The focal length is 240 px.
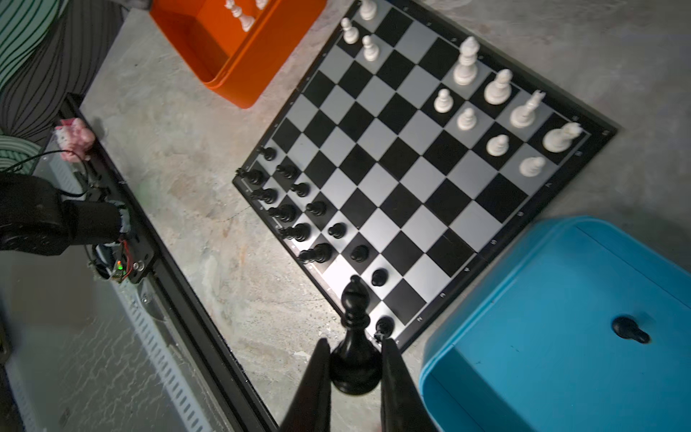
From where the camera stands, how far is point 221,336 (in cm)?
33.5

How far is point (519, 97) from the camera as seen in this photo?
0.713 feet

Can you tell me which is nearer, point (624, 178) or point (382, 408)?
point (382, 408)

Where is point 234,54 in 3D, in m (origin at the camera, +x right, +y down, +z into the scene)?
(-0.137, -0.167, 0.274)

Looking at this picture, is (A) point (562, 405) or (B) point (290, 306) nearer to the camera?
(A) point (562, 405)

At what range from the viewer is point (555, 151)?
0.21 metres

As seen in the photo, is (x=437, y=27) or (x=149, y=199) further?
(x=149, y=199)

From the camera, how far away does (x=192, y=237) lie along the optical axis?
360 mm

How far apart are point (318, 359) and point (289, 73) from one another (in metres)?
0.33

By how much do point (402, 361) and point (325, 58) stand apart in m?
0.30

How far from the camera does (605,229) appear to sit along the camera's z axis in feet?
0.55

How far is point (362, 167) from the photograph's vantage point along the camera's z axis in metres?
0.26

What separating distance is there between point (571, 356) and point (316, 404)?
251 millimetres

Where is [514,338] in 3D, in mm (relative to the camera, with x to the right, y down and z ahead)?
(144, 107, 221)

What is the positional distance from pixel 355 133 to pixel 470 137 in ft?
0.38

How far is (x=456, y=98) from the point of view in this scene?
234mm

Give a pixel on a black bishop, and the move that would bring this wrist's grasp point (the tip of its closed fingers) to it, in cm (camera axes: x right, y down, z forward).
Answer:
[355, 318], offset (0.1, -1.7, -1.2)

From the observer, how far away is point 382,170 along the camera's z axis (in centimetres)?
25.4
